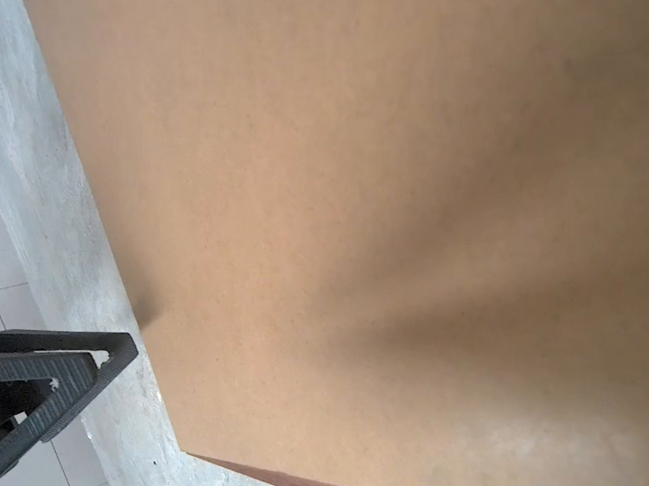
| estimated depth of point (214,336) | 178 millimetres. |
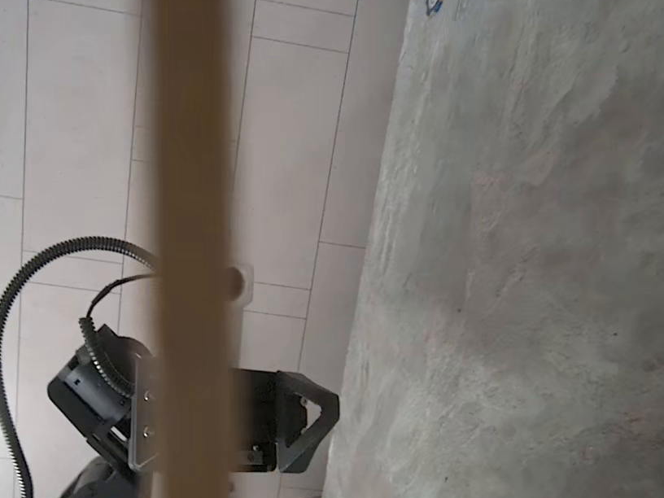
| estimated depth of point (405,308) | 589 millimetres. |
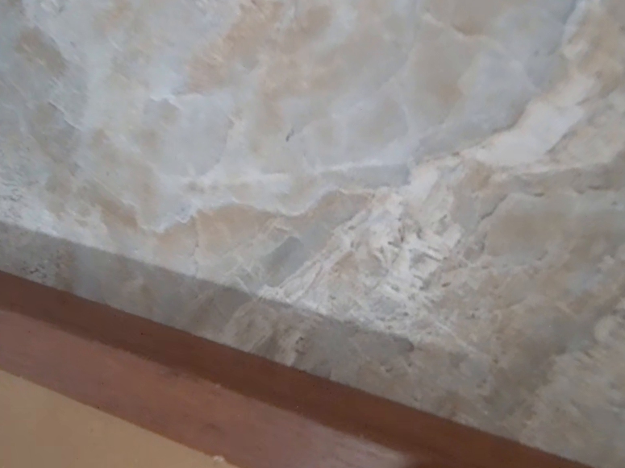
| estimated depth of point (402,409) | 104 millimetres. |
